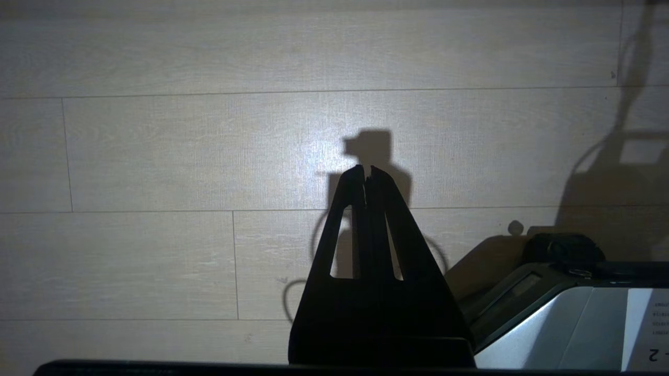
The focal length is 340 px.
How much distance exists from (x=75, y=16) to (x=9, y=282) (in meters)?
0.479

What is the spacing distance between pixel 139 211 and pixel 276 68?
339mm

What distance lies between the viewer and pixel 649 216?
0.567 metres

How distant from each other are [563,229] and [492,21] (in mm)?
365

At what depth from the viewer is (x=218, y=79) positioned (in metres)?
0.556

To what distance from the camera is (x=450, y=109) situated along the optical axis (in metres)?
0.554

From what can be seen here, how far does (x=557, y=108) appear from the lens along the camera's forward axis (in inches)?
21.69

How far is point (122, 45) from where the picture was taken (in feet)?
1.813

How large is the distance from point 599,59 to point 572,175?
0.618ft

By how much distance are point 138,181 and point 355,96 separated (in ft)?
1.300

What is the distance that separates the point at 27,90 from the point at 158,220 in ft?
0.998

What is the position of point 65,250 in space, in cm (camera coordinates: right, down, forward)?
(-47.8, 10.7, 59.4)

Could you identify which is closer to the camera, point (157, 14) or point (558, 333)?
point (558, 333)

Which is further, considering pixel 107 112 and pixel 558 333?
pixel 107 112

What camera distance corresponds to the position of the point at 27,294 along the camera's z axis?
0.602 meters

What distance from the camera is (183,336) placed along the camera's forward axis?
1.984ft

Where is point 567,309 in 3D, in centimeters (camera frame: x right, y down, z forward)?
(23.1, 11.9, 33.5)

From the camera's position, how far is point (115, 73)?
558 millimetres

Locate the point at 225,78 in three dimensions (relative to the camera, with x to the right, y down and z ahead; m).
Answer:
(-0.181, -0.183, 0.556)

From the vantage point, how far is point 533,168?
0.562 meters
